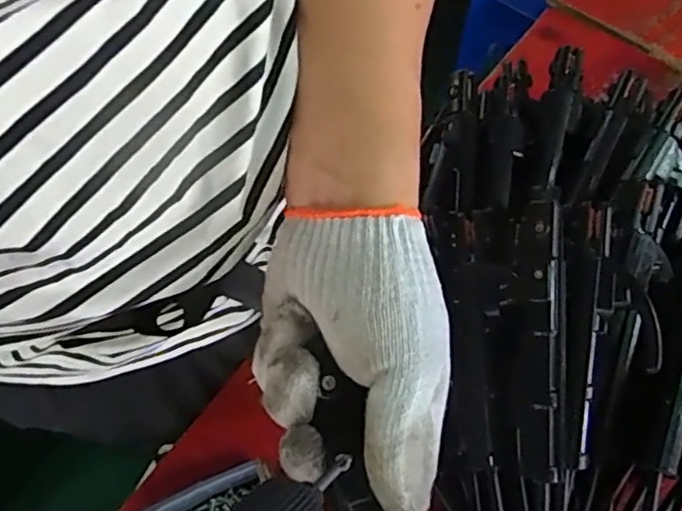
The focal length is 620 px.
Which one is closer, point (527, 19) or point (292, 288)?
point (292, 288)

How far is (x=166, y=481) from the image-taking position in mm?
541

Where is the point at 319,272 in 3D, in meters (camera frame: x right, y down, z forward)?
(-0.008, 0.007, 0.273)

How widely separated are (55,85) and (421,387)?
0.178 m

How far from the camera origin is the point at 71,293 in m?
0.283

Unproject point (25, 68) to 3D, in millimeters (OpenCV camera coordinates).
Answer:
(-106, -63, 225)

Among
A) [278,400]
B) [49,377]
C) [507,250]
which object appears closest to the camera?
[278,400]

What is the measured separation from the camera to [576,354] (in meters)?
0.432

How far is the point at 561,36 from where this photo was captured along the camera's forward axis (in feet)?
2.368

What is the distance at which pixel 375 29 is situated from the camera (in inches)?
11.26

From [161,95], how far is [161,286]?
8.8cm

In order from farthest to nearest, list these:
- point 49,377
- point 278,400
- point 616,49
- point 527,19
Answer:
1. point 527,19
2. point 616,49
3. point 49,377
4. point 278,400

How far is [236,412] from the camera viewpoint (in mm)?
564

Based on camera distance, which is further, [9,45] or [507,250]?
[507,250]

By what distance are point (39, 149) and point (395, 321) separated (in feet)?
0.481

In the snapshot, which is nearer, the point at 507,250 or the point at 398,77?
the point at 398,77

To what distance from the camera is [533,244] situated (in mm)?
520

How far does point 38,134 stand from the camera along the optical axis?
233mm

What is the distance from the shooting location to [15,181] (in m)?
0.234

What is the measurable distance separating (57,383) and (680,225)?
1.655 ft

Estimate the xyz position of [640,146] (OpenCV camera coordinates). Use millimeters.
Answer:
(259, -94, 507)

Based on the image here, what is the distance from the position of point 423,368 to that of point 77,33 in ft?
0.586

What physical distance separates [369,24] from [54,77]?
13.4 cm
